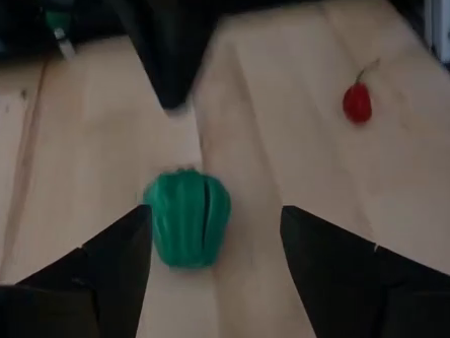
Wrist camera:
How far am I from the green toy vegetable at column 186, row 197, measured at the fingertips in inches? Just the number.
2.6
